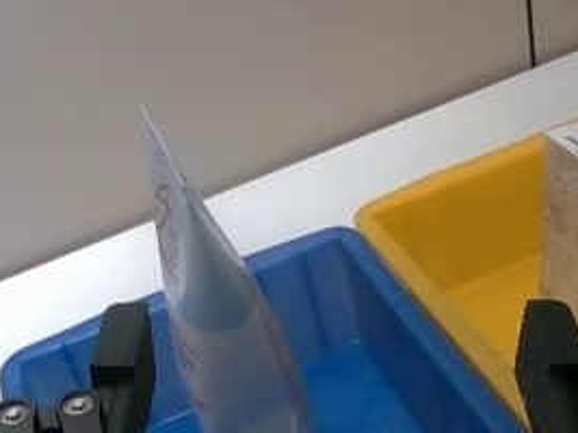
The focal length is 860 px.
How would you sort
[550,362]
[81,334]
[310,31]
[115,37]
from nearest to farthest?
[550,362], [81,334], [115,37], [310,31]

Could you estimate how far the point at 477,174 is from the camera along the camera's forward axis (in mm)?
436

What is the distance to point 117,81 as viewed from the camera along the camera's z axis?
21.55 inches

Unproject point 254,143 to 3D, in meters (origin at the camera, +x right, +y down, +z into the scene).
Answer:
(-0.025, -0.052, 0.616)

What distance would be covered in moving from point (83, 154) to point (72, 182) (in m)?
0.02

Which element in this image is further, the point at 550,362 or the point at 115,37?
the point at 115,37

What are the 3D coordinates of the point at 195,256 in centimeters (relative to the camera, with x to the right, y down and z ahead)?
(-3.0, 1.3, 27.3)

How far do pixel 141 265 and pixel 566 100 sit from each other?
33.6 cm

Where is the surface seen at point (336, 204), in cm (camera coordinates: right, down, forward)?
(3.2, -0.8, 56.3)

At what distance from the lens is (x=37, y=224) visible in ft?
1.86

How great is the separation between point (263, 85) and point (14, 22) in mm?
174

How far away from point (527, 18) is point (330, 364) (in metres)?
0.38

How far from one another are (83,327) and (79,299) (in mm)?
132

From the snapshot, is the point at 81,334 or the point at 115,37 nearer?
the point at 81,334

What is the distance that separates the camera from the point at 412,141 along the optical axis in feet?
2.04

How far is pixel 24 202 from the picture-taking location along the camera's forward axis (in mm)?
555

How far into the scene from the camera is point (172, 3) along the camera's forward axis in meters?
0.54

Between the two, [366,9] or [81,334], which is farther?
[366,9]

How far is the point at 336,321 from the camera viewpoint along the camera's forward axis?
0.43m

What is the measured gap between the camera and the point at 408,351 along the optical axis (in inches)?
14.15

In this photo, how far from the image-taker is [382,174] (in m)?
0.59

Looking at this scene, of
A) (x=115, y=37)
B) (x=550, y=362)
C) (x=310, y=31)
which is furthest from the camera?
(x=310, y=31)

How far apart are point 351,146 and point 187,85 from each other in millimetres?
130
